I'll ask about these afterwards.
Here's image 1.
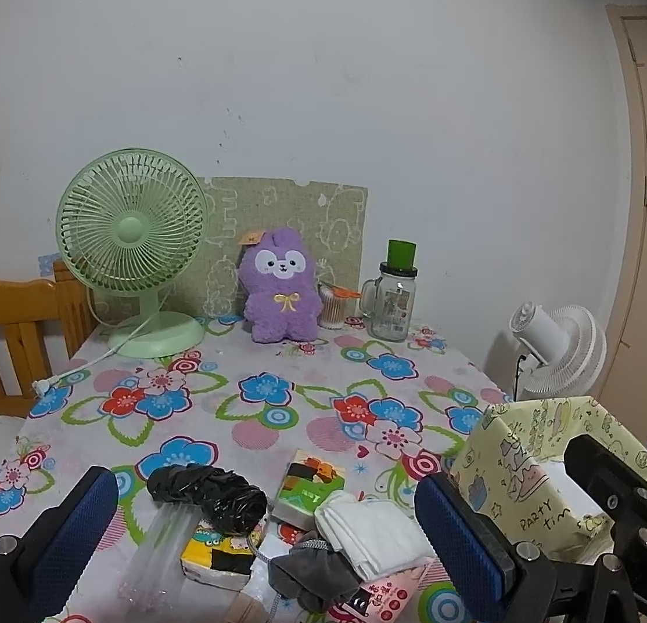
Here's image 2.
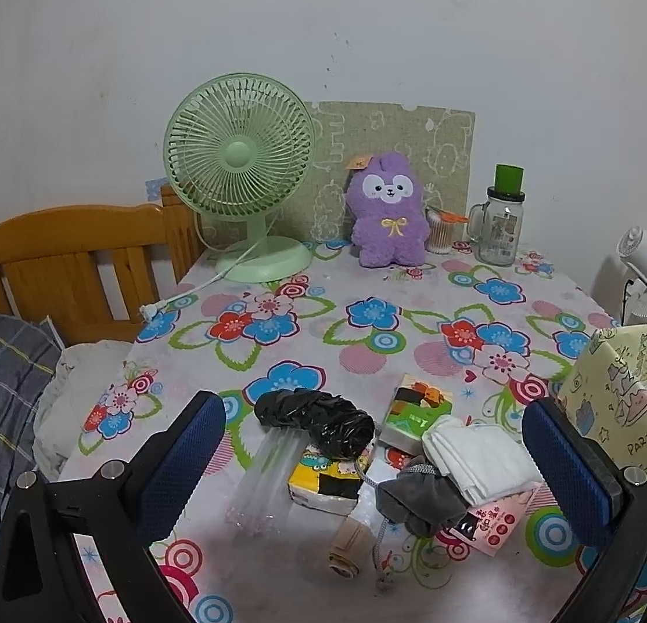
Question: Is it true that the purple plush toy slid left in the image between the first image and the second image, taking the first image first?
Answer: no

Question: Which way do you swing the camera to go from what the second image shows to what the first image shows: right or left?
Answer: right

